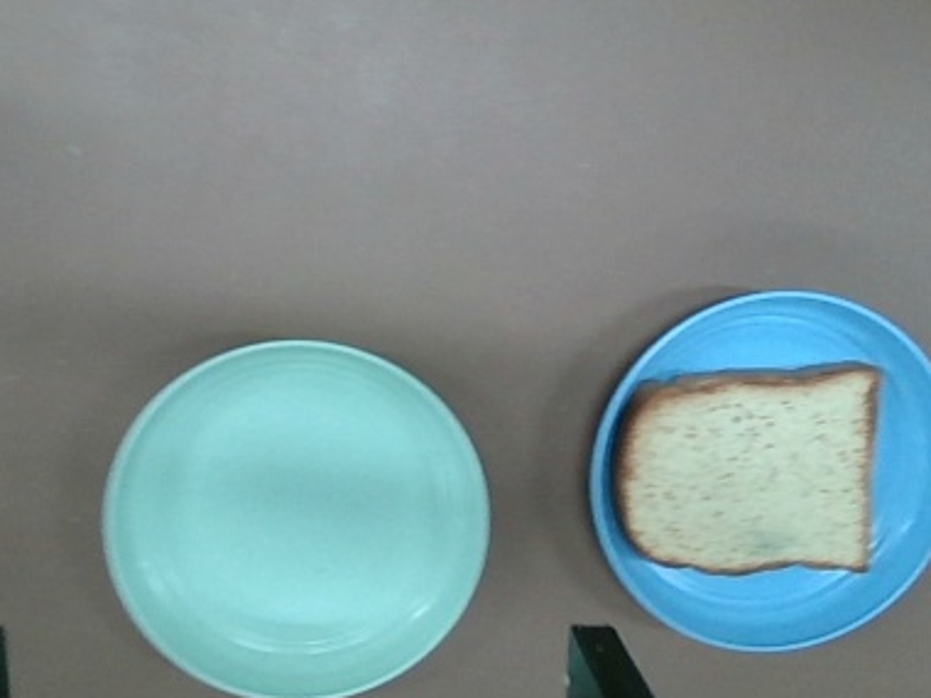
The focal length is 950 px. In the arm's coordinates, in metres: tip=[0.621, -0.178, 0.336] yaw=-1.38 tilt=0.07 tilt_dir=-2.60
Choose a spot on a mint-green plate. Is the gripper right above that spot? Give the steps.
Mint-green plate: pixel (297, 503)
Where the gripper would land: (316, 305)
Gap right in the image ≈ -0.014 m
Gap up in the image ≈ -0.107 m
Image right, in the arm's axes = (cos(yaw), sin(yaw)) = (cos(-1.38), sin(-1.38)) = (0.190, -0.982)
Image up, in the arm's axes = (-sin(yaw), cos(yaw)) = (0.982, 0.190)
Move = gap right × image right + gap up × image up = -0.014 × (0.190, -0.982) + (-0.107) × (0.982, 0.190) = (-0.108, -0.007) m
New position = tip + move = (0.621, -0.178) + (-0.108, -0.007) = (0.513, -0.185) m
Length of the move = √((-0.108)² + (-0.007)²) = 0.108 m
Lined up (within 0.02 m)? 0.108 ≥ 0.02, so no
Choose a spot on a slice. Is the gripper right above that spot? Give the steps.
Slice: pixel (743, 466)
Where the gripper would land: (316, 305)
Gap right in the image ≈ 0.227 m
Gap up in the image ≈ -0.090 m
Image right, in the arm's axes = (cos(yaw), sin(yaw)) = (cos(-1.38), sin(-1.38)) = (0.190, -0.982)
Image up, in the arm's axes = (-sin(yaw), cos(yaw)) = (0.982, 0.190)
Move = gap right × image right + gap up × image up = 0.227 × (0.190, -0.982) + (-0.090) × (0.982, 0.190) = (-0.045, -0.240) m
New position = tip + move = (0.621, -0.178) + (-0.045, -0.240) = (0.576, -0.418) m
Length of the move = √((-0.045)² + (-0.240)²) = 0.244 m
Lined up (within 0.02 m)? 0.244 ≥ 0.02, so no
